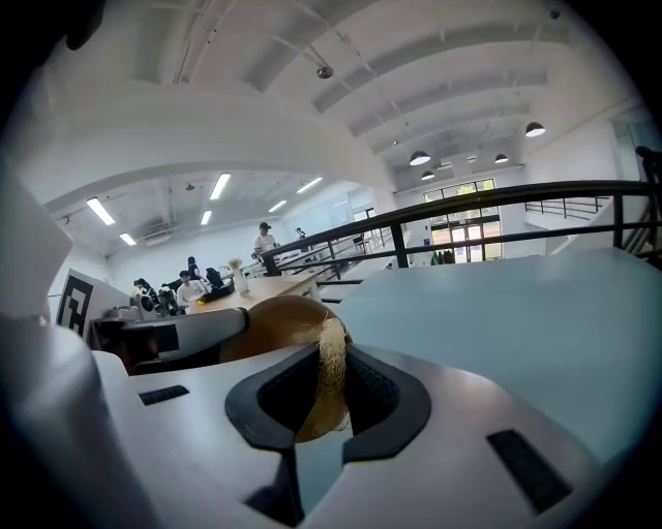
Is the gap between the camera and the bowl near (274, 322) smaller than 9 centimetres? no
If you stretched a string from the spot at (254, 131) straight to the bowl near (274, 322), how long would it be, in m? ~2.761 metres
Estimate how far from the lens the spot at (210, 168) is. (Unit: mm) ~1438 millimetres
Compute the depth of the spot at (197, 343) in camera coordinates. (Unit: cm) ~9.2 centimetres
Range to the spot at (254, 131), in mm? ~1719 millimetres
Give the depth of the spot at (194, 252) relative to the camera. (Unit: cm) ~404.5 centimetres
